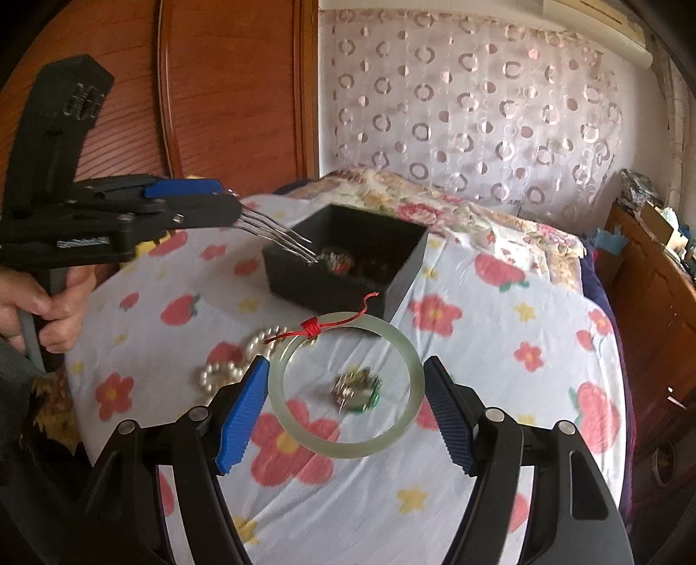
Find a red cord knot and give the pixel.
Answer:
(311, 325)

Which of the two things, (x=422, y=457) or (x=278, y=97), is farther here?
(x=278, y=97)

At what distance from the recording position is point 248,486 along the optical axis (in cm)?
13.4

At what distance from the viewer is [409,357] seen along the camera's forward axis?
11.9 centimetres

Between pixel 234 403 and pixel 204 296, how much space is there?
234 mm

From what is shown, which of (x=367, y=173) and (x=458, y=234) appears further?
(x=367, y=173)

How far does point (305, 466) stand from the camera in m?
0.149

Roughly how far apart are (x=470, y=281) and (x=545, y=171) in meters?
1.844

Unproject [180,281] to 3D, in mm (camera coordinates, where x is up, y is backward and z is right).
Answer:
(15, -296, -213)

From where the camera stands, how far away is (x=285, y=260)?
0.232 m

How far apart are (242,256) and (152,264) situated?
157 mm

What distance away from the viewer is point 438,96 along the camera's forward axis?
4.730 feet

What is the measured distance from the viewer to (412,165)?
187.8 cm

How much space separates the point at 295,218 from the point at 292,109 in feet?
3.343

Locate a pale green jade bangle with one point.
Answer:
[279, 402]

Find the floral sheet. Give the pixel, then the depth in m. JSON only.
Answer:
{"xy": [500, 348], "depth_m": 0.221}

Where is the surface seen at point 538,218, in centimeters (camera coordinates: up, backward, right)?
(55.5, -157.5, 143.5)

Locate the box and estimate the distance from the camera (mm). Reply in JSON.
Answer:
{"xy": [348, 261], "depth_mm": 295}

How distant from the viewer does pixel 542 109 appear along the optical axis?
1.103m

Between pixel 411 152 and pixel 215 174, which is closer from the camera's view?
pixel 215 174

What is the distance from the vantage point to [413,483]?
0.139m
